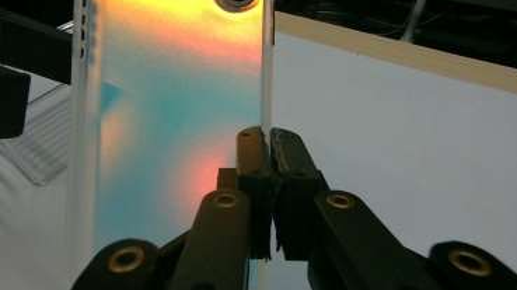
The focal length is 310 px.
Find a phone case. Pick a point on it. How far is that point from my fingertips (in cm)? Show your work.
Where the fingertips would meet: pixel (264, 151), depth: about 11.2 cm
Phone case: pixel (174, 25), depth: about 9.3 cm
Ahead = object depth - fingertip depth = 9.3 - 11.2 = -1.9 cm
Right of the fingertips: about -2.9 cm
Down from the fingertips: about -4.0 cm
Straight-line distance = sqrt(ahead^2 + right^2 + down^2) = sqrt((-1.9)^2 + (-2.9)^2 + (-4.0)^2) = 5.3 cm
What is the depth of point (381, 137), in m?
0.281
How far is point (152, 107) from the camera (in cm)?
9.5
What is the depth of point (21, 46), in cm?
15.2
